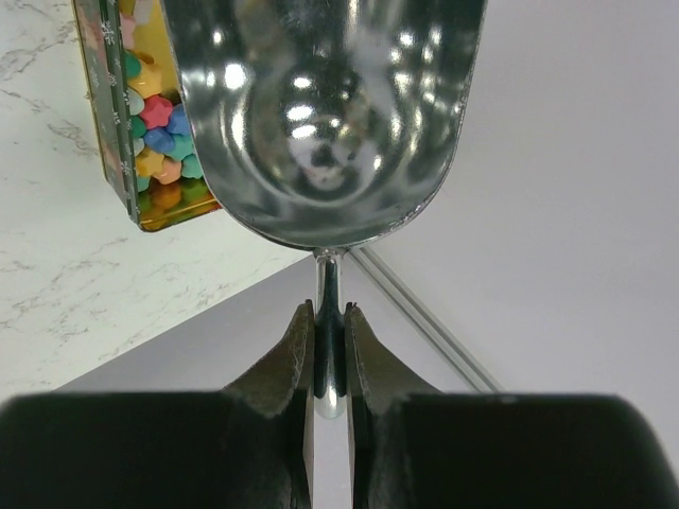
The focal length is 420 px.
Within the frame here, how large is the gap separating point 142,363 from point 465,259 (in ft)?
1.533

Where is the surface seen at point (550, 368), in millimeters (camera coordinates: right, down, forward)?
(281, 149, 544)

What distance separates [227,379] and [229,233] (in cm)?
22.6

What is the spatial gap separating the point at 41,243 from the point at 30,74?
0.133 m

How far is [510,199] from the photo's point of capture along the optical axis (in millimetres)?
496

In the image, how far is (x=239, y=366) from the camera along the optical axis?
0.586m

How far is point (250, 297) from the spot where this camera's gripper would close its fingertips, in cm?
52.4

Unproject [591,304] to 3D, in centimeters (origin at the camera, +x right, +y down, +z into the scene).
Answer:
(28.8, 5.6, 46.6)

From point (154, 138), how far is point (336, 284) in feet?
0.707

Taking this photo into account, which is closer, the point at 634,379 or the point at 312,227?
the point at 312,227

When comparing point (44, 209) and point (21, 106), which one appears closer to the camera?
point (21, 106)

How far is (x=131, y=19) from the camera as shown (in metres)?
0.234

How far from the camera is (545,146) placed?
0.439 m

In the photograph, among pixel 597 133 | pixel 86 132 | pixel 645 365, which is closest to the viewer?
pixel 86 132

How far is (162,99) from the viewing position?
0.271m

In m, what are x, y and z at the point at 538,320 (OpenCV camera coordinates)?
(0.258, 0.084, 0.530)

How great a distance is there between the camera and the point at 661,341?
16.60 inches

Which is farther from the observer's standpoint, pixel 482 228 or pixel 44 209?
pixel 482 228

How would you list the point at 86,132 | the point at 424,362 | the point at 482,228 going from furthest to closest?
the point at 424,362 > the point at 482,228 > the point at 86,132

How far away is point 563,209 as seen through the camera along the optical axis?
45.0cm

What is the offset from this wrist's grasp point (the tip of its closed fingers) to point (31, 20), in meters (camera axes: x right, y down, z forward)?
(-0.152, -0.139, 0.057)

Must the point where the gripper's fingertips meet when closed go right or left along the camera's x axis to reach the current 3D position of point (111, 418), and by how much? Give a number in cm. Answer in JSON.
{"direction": "left", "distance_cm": 1.6}

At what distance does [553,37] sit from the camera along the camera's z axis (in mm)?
394

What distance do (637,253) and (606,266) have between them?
0.109 ft

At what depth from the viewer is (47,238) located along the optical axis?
0.305m

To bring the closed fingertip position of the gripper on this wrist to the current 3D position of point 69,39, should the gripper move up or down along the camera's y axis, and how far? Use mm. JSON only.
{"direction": "up", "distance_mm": 138}

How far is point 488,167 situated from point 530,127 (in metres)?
0.070
